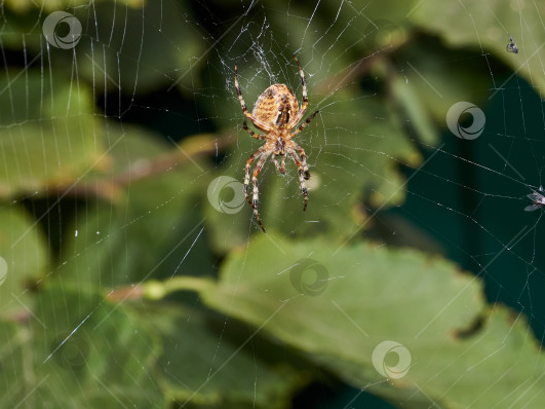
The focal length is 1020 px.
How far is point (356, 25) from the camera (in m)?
0.168
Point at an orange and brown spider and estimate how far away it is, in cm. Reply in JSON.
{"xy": [276, 135], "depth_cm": 20.8}
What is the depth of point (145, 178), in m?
0.173
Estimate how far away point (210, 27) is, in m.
0.174
